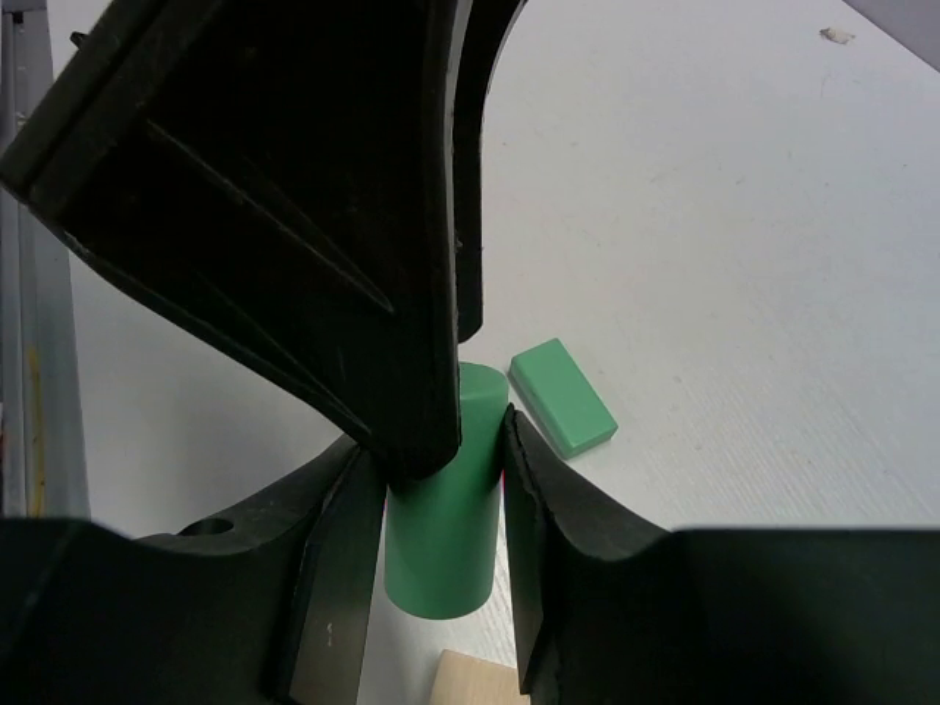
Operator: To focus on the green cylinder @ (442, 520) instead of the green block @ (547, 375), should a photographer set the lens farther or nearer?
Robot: nearer
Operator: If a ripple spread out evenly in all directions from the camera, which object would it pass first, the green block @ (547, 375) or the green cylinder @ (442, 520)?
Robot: the green cylinder
